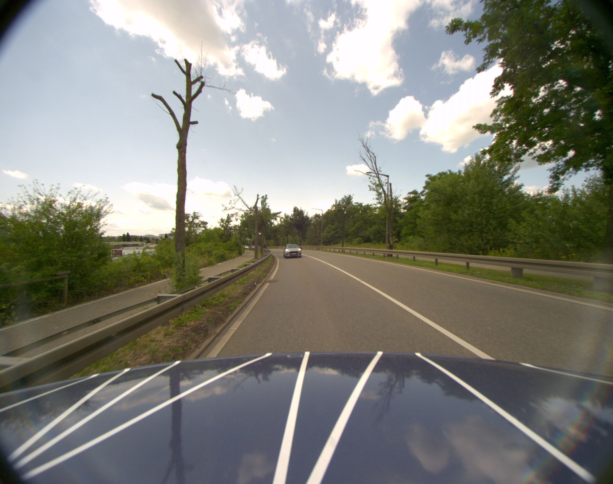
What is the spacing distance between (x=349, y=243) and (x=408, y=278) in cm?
4256

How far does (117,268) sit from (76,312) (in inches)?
138

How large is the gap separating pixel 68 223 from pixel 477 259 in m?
19.8

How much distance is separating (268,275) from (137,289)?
5.38 metres

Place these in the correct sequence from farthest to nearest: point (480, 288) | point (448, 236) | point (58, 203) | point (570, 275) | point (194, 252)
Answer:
point (194, 252)
point (448, 236)
point (570, 275)
point (480, 288)
point (58, 203)

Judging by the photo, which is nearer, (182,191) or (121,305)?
(182,191)

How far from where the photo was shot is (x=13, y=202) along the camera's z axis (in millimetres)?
4453

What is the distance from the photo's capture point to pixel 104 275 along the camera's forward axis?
7140 millimetres

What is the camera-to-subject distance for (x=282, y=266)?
1635cm

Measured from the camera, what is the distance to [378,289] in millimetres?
8539

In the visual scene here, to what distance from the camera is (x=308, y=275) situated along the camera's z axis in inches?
495

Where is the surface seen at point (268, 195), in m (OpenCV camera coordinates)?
(-7.08, -8.65, 38.33)

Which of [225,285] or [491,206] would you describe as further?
[491,206]

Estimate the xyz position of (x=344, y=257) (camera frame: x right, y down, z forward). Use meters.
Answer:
(4.18, 1.51, 24.57)

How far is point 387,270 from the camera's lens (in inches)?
557

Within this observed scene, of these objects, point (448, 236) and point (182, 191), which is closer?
point (182, 191)

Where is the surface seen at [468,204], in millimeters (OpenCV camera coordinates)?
(11489, -2833, 15397)

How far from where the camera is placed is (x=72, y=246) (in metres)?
5.59

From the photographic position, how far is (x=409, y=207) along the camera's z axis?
106ft

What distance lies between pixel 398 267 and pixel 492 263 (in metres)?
5.55

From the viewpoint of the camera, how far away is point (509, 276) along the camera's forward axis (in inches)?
271

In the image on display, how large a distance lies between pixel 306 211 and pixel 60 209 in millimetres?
47893

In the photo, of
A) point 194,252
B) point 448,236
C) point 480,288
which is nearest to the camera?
point 480,288
